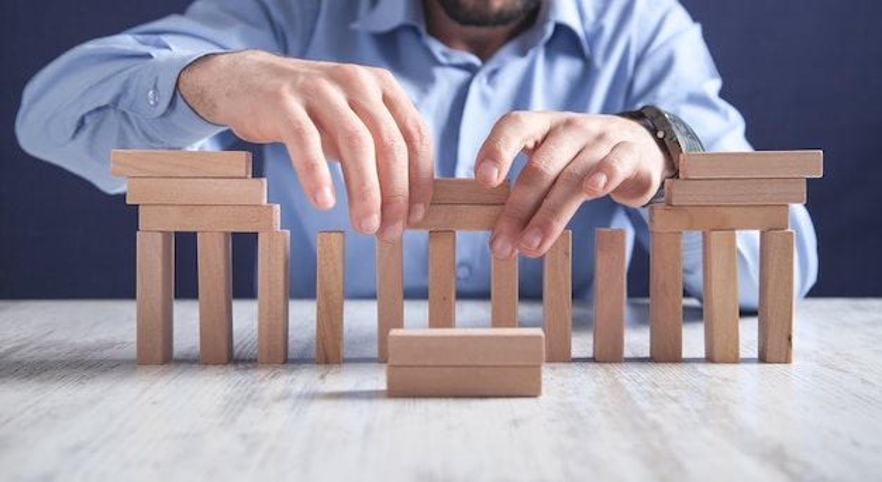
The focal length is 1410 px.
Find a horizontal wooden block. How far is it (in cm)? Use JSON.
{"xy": [467, 347], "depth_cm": 68.5}
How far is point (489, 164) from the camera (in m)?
0.76
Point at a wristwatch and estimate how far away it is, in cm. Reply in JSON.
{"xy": [667, 138], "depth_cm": 87.9}
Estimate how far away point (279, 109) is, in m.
0.78
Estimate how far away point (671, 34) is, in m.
1.23
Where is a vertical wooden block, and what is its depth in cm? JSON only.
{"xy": [154, 298], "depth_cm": 78.2}
